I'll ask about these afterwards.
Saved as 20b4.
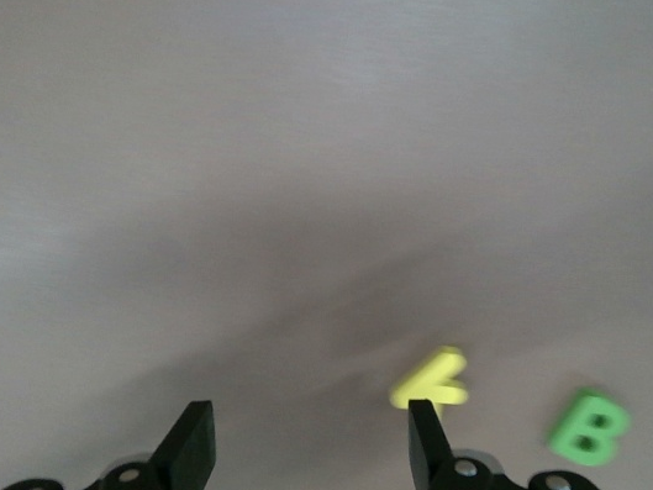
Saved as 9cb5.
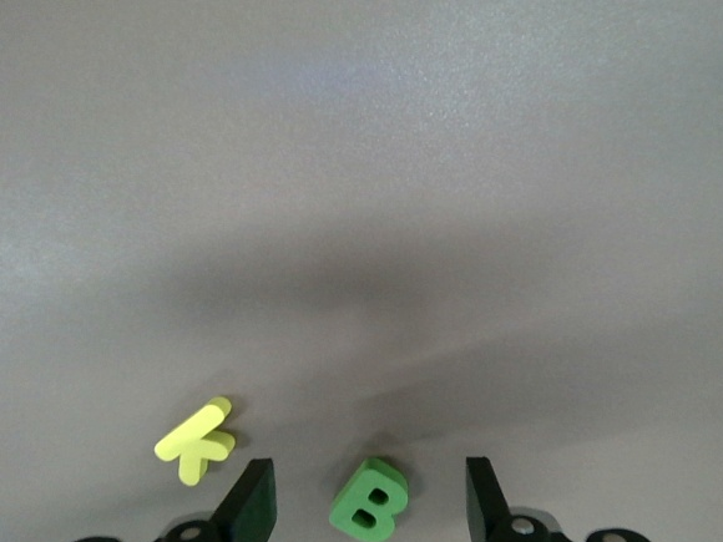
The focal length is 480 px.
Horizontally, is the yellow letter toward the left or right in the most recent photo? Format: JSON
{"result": "left"}

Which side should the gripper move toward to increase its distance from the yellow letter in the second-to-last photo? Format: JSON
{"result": "left"}

